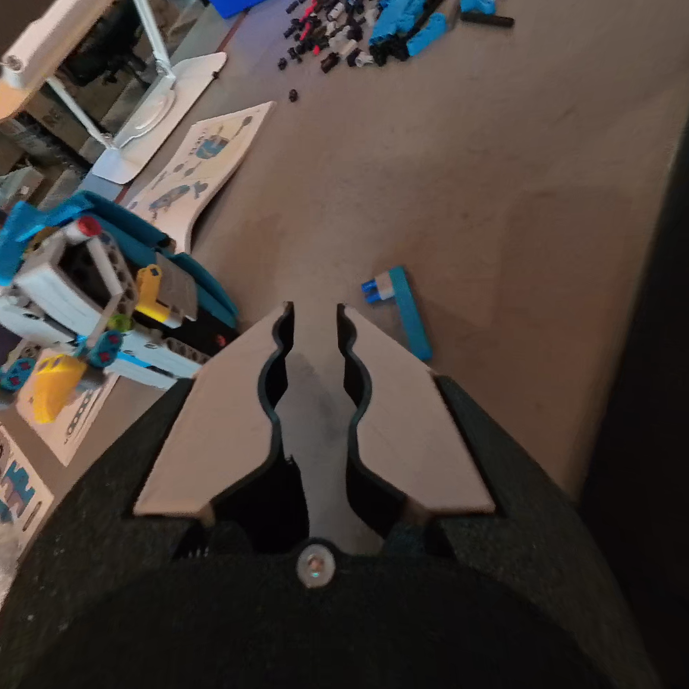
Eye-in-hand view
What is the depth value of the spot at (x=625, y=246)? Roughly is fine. Approximately 15 cm.
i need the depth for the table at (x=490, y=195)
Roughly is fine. The camera is 19 cm from the table at (x=490, y=195).
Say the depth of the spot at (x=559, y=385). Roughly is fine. The depth is 14 cm.
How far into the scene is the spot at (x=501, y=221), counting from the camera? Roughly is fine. Looks like 18 cm.
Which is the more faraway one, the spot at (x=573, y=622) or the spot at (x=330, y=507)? the spot at (x=330, y=507)
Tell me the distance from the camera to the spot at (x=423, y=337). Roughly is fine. Somewhere near 16 cm.
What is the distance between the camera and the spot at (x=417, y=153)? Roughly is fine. About 22 cm.
